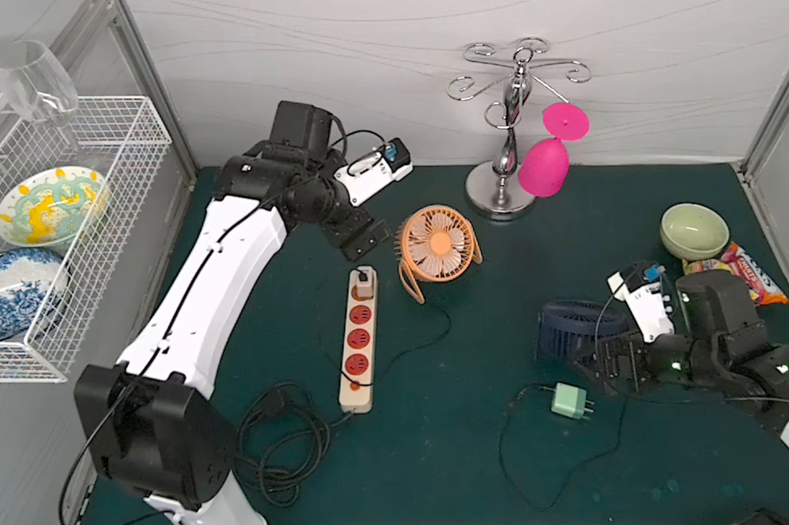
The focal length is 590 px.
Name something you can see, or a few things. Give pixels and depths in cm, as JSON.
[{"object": "black blue fan cable", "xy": [593, 459], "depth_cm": 87.1}, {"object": "green usb power adapter", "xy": [571, 401], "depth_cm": 88.8}, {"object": "chrome cup holder stand", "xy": [497, 190], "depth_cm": 119.0}, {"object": "navy blue desk fan", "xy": [561, 324], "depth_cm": 88.9}, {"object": "green ceramic bowl", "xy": [691, 231], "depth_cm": 109.2}, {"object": "yellow green patterned plate", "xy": [55, 205], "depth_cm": 72.3}]
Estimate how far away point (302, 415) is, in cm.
87.9
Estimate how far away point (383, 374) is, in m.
0.935
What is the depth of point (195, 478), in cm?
45.7
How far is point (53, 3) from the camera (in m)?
0.852
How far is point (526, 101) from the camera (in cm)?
99.9
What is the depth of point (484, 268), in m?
1.084
